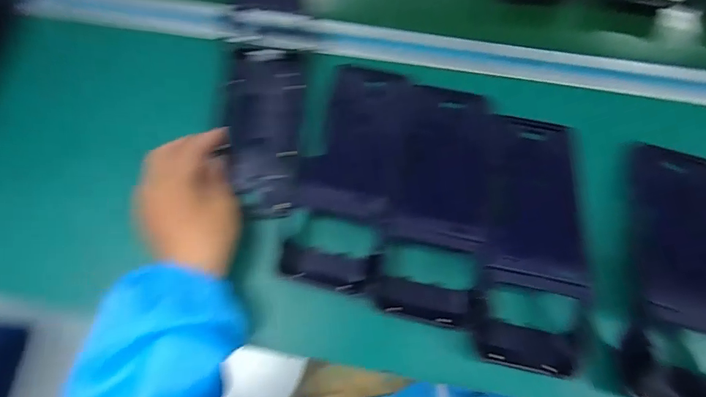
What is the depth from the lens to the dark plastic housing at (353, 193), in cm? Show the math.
Opposite edges: (378, 70), (322, 287)
Actual size parallel to the image plane ≈ 20.3 cm
Size in the image = √((378 - 322)² + (287 - 70)²) = 224 px
Focal length ≈ 420 px
Distance from the camera = focal length × actual size / size in the image = 420 × 20.3 / 224 = 38.1 cm
